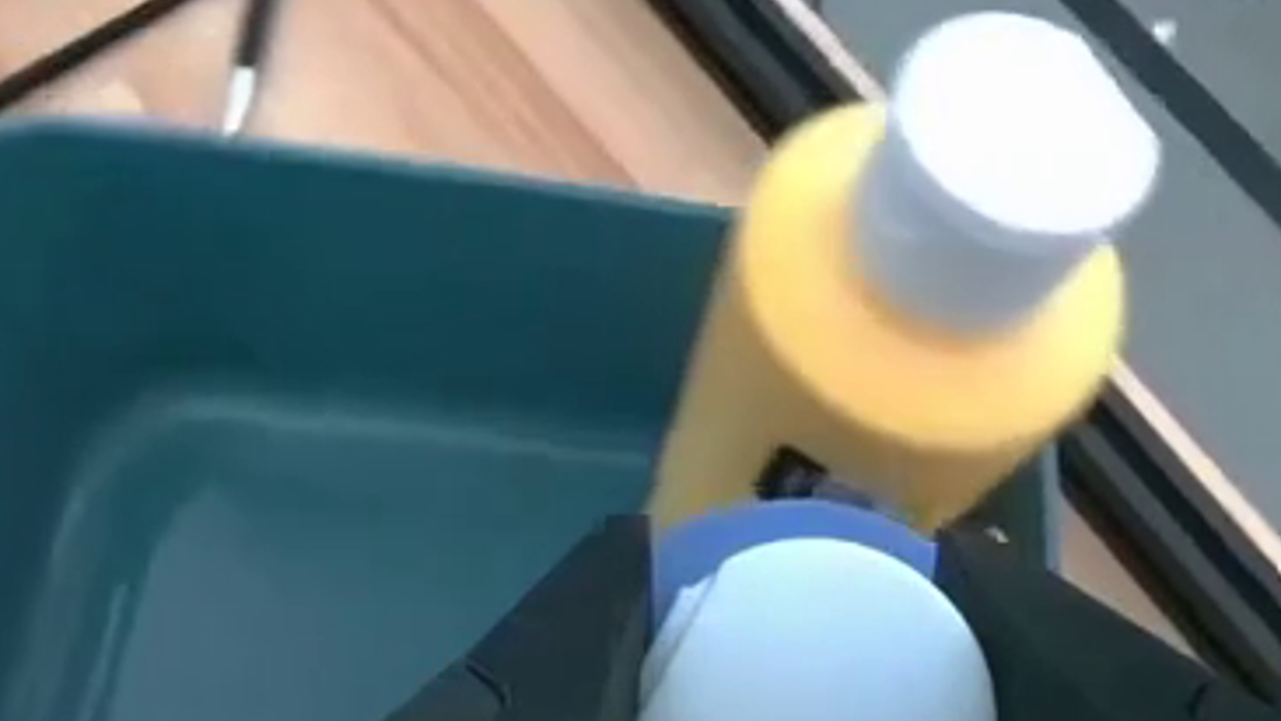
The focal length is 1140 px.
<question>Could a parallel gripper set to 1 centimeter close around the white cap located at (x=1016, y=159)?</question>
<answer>no</answer>
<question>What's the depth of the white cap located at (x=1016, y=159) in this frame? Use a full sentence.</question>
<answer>The depth of the white cap located at (x=1016, y=159) is 114 millimeters.</answer>
